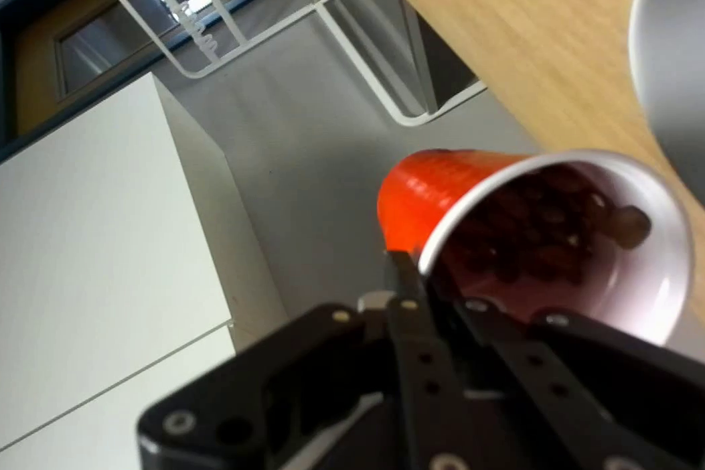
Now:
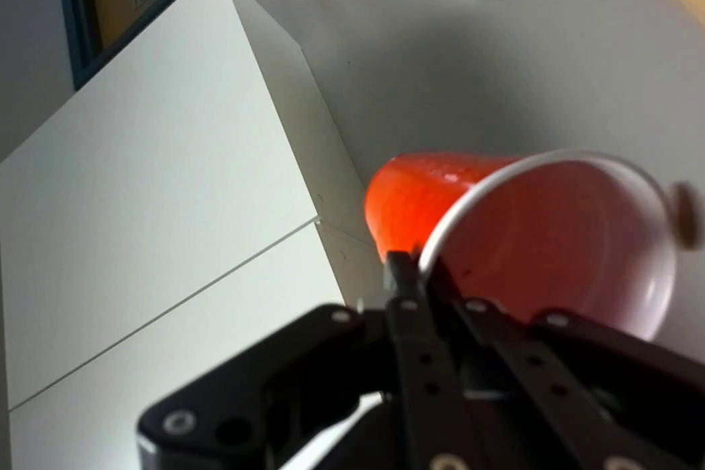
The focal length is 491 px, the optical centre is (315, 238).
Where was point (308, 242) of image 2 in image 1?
[219, 345]
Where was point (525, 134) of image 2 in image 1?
hidden
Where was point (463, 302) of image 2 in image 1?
on the gripper
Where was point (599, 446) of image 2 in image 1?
on the gripper
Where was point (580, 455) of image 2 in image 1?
on the gripper
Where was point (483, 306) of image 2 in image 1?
on the gripper
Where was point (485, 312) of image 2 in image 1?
on the gripper
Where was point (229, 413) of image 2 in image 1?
on the gripper
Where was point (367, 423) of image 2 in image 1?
on the gripper
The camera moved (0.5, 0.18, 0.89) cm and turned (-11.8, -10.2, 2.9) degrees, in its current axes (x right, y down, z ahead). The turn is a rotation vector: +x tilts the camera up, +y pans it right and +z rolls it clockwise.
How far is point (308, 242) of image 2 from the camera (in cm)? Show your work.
Same point in image 1: (219, 345)
Lens distortion: small
Without the rotation = (219, 345) rotated by (11.8, 10.2, -2.9) degrees = (312, 243)
Disparity in x = 312 - 308 = 4 px, too small to triangulate
Estimated depth ~ 71.8 cm
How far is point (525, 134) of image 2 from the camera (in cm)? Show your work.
Same point in image 1: hidden, so can't triangulate
Estimated depth ~ 86.1 cm
